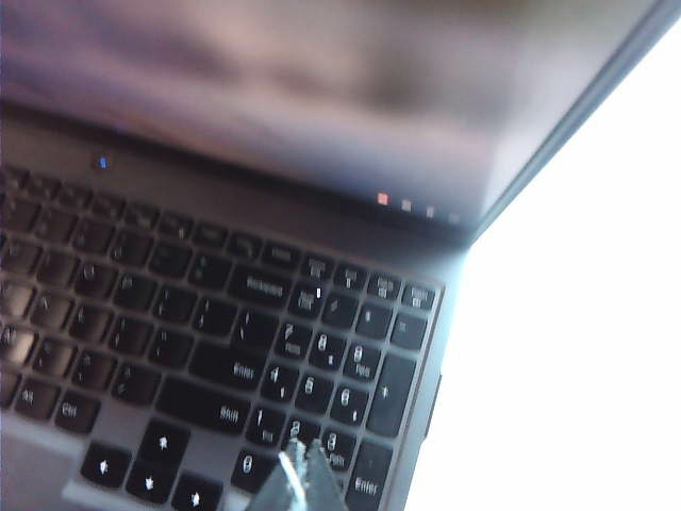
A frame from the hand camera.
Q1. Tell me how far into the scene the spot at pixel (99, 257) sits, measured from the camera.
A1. Approx. 22.2 cm

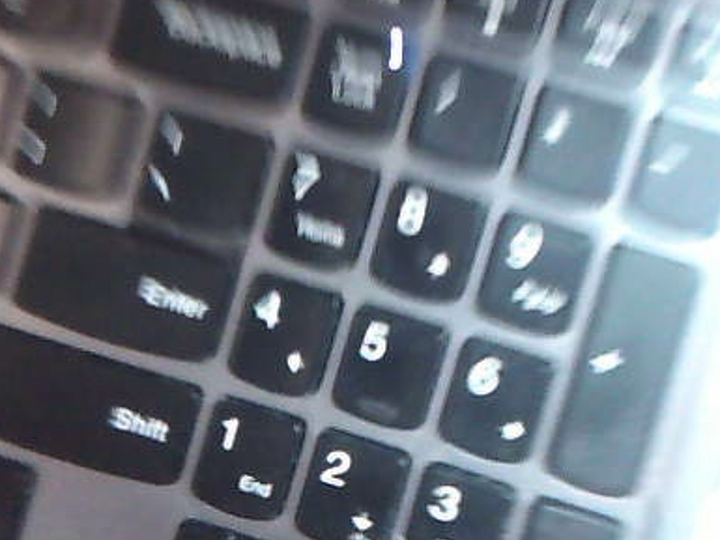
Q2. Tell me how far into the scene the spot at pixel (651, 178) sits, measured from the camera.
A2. Approx. 11.3 cm

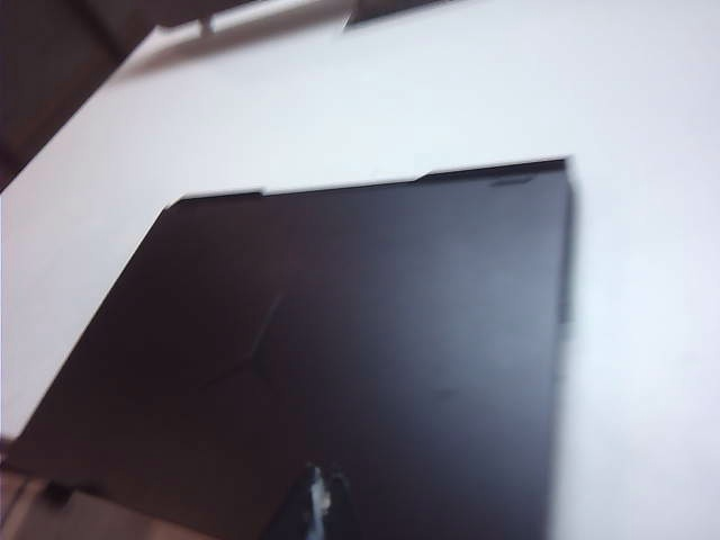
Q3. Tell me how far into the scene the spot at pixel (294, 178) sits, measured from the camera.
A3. Approx. 48.8 cm

